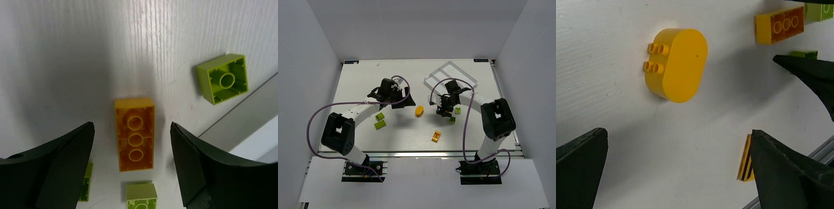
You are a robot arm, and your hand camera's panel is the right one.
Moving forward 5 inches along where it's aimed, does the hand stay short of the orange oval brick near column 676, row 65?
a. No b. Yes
a. No
